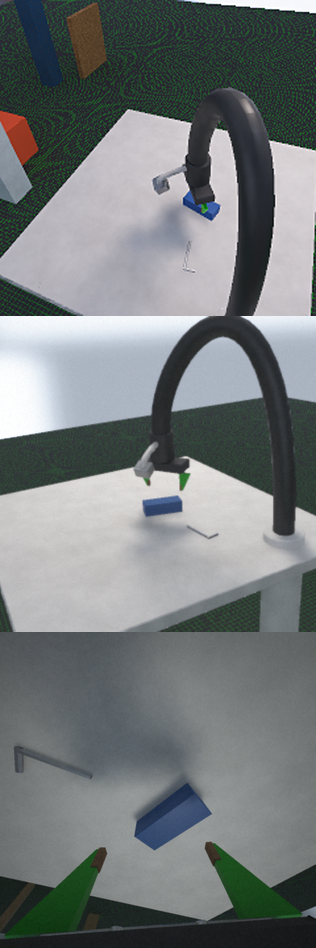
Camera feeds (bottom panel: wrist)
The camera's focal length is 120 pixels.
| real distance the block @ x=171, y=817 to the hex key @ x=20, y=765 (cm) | 18.6 |
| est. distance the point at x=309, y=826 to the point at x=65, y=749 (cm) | 40.0 |
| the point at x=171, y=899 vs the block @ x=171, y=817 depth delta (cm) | 16.4 |
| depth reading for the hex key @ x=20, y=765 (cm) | 13.5 |
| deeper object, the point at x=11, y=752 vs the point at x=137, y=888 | point at x=137, y=888 |
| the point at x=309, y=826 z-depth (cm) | 21.1 |
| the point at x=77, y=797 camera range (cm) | 16.2 |
